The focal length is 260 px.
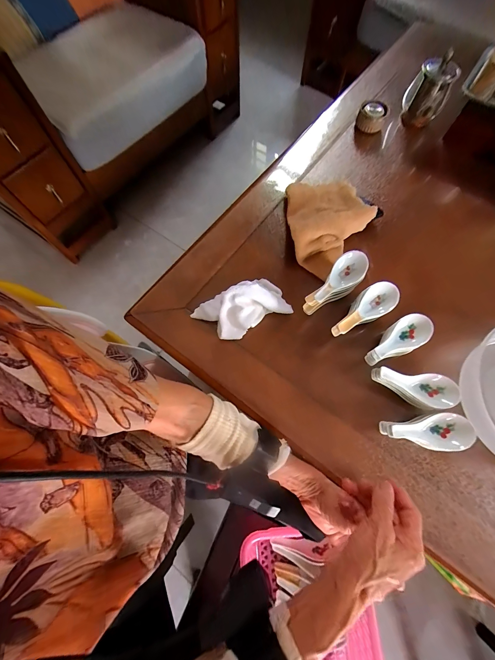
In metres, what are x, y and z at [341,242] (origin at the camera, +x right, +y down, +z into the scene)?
(0.175, -0.162, 0.485)

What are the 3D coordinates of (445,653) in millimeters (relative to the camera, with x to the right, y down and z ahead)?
(518, 847, 681)

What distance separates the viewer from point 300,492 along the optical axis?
0.35 meters

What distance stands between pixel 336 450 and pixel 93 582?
1.076 feet

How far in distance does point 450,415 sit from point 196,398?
339 mm

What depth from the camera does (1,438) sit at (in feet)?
0.56

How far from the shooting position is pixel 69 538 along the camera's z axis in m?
0.24

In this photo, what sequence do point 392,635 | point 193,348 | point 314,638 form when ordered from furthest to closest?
point 392,635 → point 193,348 → point 314,638

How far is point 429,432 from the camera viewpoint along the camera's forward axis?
36.0cm

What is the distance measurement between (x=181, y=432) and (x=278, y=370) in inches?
7.19

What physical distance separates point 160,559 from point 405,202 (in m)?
0.79

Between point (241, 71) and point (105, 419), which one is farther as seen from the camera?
point (241, 71)

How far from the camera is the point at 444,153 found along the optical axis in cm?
62.9

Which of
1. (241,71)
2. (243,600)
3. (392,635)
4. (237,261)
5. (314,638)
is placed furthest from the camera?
(241,71)

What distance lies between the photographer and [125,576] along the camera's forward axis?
0.985 ft

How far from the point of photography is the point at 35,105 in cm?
65.0

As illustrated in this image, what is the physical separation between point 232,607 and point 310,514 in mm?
150

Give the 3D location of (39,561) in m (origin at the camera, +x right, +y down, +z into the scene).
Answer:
(-0.172, 0.192, 0.216)

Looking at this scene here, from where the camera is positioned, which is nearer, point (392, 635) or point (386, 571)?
point (386, 571)

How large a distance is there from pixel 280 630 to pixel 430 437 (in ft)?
0.93

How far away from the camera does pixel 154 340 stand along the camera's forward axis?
427 mm

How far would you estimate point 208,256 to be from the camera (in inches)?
19.12

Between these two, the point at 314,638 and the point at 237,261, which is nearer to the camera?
the point at 314,638
